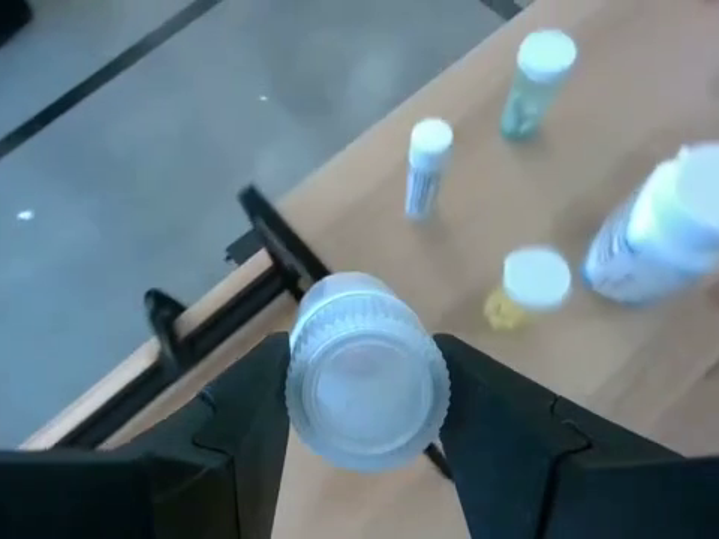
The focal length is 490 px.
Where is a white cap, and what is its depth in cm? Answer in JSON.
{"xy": [547, 51], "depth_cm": 23.9}
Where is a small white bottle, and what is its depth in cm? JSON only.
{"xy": [430, 144], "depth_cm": 21.5}
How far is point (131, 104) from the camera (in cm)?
156.9
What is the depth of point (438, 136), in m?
0.216
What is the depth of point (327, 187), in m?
0.294
